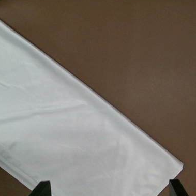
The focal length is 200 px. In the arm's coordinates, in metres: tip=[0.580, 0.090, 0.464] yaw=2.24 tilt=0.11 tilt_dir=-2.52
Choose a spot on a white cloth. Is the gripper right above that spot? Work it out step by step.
White cloth: at (61, 140)
Going straight down, the gripper lands at: (118, 134)
Offset right in the picture ≈ -0.140 m
Offset up in the picture ≈ -0.014 m
Picture right, in the arm's axes = (cos(yaw), sin(yaw)) = (cos(2.24), sin(2.24)) = (-0.620, 0.784)
Picture up, in the arm's axes = (-sin(yaw), cos(yaw)) = (-0.784, -0.620)
Move = offset right × picture right + offset up × picture up = -0.140 × (-0.620, 0.784) + (-0.014) × (-0.784, -0.620) = (0.098, -0.101) m
New position = tip + move = (0.580, 0.090) + (0.098, -0.101) = (0.678, -0.011) m
Distance to move = √(0.098² + (-0.101)²) = 0.141 m
Lined up (within 0.02 m)? 0.141 ≥ 0.02, so no
